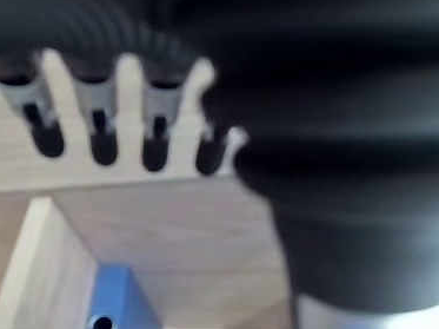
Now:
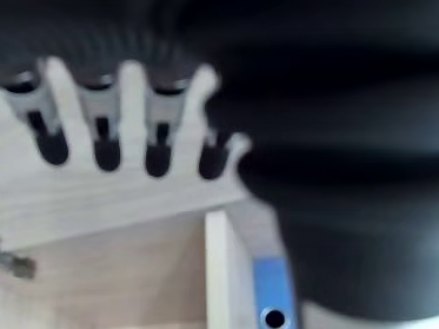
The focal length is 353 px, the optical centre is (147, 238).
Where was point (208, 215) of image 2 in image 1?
[33, 200]
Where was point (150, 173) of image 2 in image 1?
on the gripper
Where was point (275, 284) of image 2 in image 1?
[113, 289]
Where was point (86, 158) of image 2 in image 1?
out of view
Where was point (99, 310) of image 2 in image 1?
out of view
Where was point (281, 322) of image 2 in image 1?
out of view
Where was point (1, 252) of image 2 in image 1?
out of view
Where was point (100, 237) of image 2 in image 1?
out of view
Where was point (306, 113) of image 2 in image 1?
on the gripper
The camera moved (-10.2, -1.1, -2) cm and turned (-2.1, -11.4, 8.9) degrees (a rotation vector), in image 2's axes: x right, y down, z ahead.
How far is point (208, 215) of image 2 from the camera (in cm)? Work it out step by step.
Same point in image 1: (33, 200)
Lens distortion: small
With the camera's turn undone = (33, 200) rotated by (2.1, 11.4, -8.9) degrees = (101, 201)
Shift in x = 101 - 208 = -107 px
Pixels from centre = 101 - 147 = -46 px
Depth = (focal length * move right - pixels from centre * move ahead) / shift = (353 * (-10.2) - (-46) * (-2)) / (-107) = (-3600.6 - 92) / (-107) = -3692.6 / (-107) = 34.5 cm
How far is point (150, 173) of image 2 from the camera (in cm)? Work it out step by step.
Same point in image 1: it moves with the camera, so can't triangulate
Depth ~ 14.3 cm
